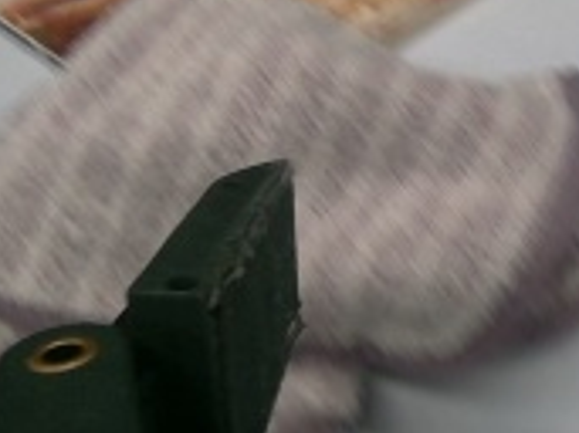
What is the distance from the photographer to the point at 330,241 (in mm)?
190

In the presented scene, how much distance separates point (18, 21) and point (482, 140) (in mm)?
246

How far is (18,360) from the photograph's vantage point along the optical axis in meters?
0.07

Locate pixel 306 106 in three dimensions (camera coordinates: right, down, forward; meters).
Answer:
(0.005, -0.030, 0.202)

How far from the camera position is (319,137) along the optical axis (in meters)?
0.20

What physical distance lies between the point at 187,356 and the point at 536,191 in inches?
5.13

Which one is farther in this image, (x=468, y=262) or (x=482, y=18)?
(x=482, y=18)

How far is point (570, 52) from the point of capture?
0.963 feet

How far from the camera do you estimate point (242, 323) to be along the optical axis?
8.0 cm

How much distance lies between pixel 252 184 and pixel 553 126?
0.405ft

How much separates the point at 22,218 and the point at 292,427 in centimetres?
8.9

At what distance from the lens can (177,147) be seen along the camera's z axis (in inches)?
7.97

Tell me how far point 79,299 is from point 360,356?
0.239 feet

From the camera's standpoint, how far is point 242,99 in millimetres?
205

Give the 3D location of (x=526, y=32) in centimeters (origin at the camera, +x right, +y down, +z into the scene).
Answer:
(10.4, -8.1, 30.8)

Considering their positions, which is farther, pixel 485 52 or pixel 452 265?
pixel 485 52

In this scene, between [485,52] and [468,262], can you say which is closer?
[468,262]

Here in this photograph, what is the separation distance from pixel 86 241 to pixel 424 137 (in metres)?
0.09

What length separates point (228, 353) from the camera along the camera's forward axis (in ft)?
0.25

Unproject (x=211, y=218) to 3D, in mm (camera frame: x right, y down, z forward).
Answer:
(-9, 0, 89)

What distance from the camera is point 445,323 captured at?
17.4cm
